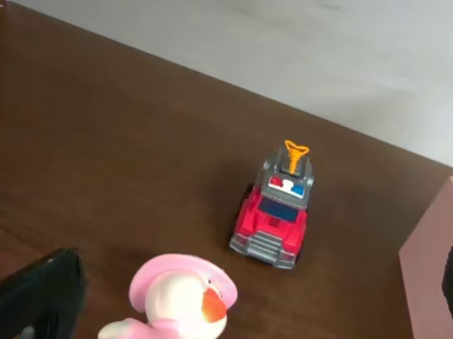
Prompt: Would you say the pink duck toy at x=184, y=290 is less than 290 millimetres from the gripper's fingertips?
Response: Yep.

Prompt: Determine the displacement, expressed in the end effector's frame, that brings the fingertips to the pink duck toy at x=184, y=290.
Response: Left: 47 millimetres, down: 108 millimetres and forward: 87 millimetres.

